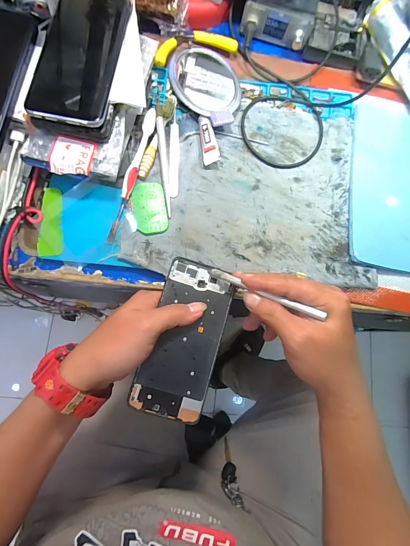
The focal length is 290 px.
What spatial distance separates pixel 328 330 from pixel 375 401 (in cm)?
116.0

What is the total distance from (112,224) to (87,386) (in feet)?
0.529

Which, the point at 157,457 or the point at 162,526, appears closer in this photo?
the point at 162,526

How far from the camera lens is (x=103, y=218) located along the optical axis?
12.25 inches

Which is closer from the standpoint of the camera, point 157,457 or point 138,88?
point 138,88

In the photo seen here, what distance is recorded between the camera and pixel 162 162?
12.87 inches

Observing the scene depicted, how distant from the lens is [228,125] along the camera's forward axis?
0.350 metres

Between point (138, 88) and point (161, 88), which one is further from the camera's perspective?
point (161, 88)

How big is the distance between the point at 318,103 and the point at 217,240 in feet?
0.728

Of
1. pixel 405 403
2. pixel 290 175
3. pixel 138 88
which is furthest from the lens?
pixel 405 403

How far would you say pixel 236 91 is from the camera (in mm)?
349

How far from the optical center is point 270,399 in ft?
1.996

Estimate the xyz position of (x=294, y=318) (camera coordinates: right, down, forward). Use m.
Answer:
(0.079, 0.040, 0.256)

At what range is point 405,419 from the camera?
3.675 feet

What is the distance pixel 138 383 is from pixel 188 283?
0.359ft

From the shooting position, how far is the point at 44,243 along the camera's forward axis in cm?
29.9

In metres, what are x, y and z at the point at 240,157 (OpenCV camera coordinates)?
(0.042, -0.138, 0.347)

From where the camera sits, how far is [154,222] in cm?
31.4

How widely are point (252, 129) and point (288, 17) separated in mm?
144

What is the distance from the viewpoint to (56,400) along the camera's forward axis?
0.254m

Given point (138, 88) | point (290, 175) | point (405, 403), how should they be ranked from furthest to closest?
point (405, 403) > point (290, 175) > point (138, 88)

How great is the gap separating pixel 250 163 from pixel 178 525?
16.25 inches

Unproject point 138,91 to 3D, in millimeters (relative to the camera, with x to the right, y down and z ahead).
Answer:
(-69, -187, 301)
